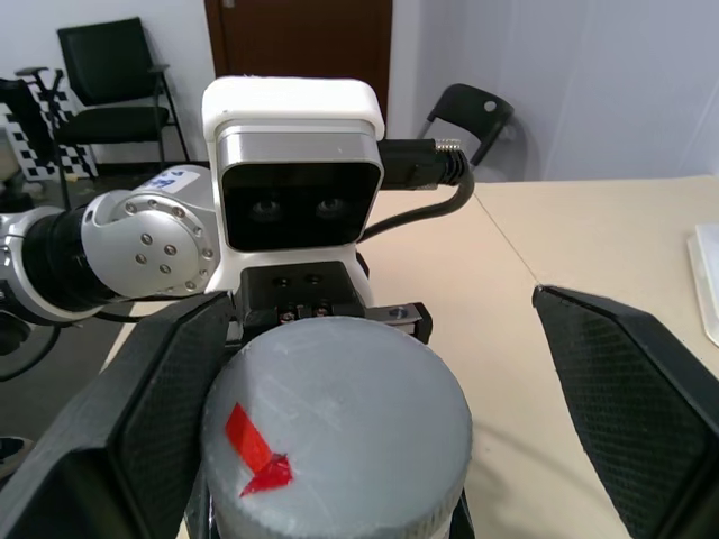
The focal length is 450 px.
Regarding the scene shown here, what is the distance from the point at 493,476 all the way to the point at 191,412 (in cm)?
25.6

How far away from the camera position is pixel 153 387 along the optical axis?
0.199ft

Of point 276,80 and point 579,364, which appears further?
point 276,80

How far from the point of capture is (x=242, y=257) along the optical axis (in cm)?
14.4

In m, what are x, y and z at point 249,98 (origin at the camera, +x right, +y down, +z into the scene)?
(-0.026, -0.043, 0.110)

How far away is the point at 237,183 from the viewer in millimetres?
111

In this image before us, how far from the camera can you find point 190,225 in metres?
0.205

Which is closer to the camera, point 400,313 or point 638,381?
point 638,381

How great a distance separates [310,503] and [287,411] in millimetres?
16

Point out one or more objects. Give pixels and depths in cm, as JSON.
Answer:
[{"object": "grey ribbed lid", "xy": [338, 414], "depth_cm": 7.3}]

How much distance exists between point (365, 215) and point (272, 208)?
2.8cm

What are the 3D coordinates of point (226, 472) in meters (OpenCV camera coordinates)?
(-0.020, 0.031, 0.067)

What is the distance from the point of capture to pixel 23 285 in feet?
0.708

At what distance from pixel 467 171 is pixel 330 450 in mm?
109

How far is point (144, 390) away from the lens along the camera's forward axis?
0.059 meters

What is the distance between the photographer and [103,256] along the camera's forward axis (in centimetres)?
20.8

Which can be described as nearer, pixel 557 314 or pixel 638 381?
pixel 638 381

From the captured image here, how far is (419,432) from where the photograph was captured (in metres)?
0.073
